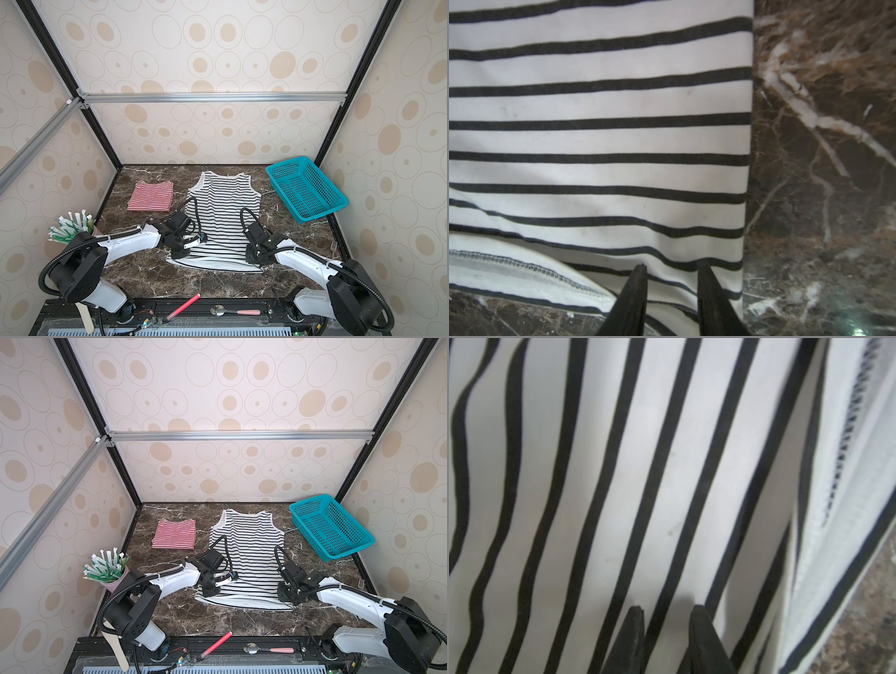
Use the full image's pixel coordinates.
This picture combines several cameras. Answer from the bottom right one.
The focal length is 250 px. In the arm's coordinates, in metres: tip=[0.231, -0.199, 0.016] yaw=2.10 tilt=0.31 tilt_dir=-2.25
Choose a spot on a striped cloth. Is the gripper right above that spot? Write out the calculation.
Striped cloth: pixel (546, 411)
Spot straight below the gripper: (666, 606)
Gap right in the image ≈ -0.046 m
Gap up in the image ≈ 0.074 m
Image right, in the arm's axes = (cos(yaw), sin(yaw)) = (cos(2.10), sin(2.10)) = (-0.505, 0.863)
Image up, in the arm's axes = (-sin(yaw), cos(yaw)) = (-0.863, -0.505)
Move = gap right × image right + gap up × image up = -0.046 × (-0.505, 0.863) + 0.074 × (-0.863, -0.505) = (-0.041, -0.077) m
New position = tip + move = (0.231, -0.199) + (-0.041, -0.077) = (0.190, -0.276) m
Length of the move = √((-0.041)² + (-0.077)²) = 0.087 m
Lined up (within 0.02 m)? 0.087 ≥ 0.02, so no
